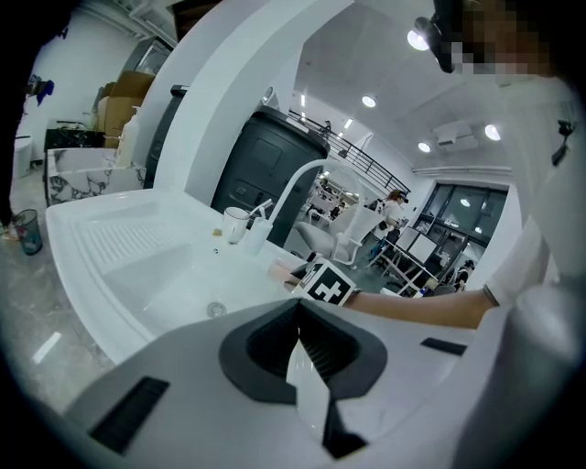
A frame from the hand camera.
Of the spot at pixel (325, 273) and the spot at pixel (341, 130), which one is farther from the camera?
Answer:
the spot at pixel (341, 130)
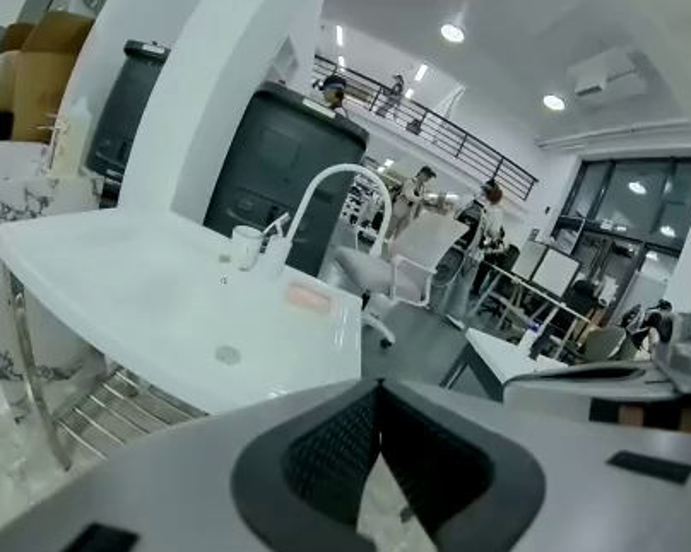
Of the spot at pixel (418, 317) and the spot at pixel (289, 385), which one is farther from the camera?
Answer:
the spot at pixel (418, 317)
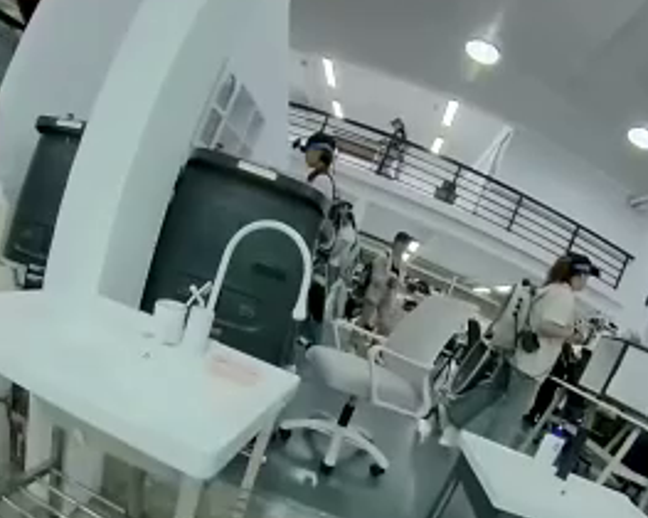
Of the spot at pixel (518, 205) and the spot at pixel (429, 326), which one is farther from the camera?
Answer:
the spot at pixel (518, 205)
